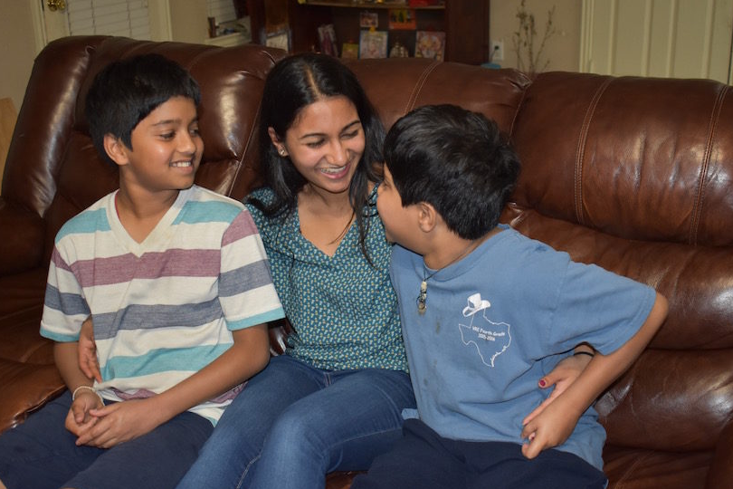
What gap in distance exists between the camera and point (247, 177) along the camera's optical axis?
225 cm

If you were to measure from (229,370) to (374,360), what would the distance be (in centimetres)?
31

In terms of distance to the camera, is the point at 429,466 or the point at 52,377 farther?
the point at 52,377

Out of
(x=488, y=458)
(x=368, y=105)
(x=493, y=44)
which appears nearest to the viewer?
(x=488, y=458)

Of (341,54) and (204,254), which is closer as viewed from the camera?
(204,254)

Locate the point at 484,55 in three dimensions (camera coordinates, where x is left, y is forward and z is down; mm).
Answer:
(-650, 4677, -1039)

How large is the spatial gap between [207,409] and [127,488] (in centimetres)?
28

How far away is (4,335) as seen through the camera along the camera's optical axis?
2.16 m

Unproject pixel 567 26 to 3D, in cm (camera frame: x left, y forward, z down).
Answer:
(-104, 439, -112)

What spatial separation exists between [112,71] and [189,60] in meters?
0.61

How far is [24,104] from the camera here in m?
2.66

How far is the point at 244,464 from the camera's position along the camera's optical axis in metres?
1.62

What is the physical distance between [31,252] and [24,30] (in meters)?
2.15

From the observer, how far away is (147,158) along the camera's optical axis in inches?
67.9

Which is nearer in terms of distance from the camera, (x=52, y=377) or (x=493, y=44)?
(x=52, y=377)

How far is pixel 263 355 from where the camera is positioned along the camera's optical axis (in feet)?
5.81

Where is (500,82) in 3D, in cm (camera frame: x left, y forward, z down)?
(-32, 201, -38)

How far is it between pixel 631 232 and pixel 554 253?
1.32ft

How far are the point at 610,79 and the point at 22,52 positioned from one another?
131 inches

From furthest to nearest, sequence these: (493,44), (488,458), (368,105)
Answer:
1. (493,44)
2. (368,105)
3. (488,458)

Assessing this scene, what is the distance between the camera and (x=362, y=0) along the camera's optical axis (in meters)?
4.77

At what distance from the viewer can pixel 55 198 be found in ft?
8.48

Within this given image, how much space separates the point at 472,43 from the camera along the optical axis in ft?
15.0
